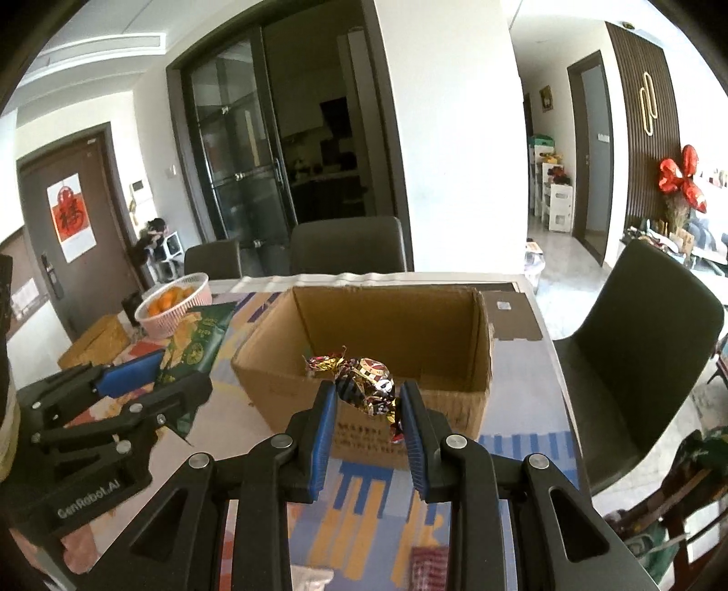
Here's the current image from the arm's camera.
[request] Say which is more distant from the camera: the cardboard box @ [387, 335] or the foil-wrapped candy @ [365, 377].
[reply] cardboard box
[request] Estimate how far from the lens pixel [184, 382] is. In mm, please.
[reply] 112
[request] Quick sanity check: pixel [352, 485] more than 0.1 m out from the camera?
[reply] Yes
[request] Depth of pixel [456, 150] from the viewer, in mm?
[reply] 1083
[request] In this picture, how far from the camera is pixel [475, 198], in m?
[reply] 1.186
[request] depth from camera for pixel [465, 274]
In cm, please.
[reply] 63.5
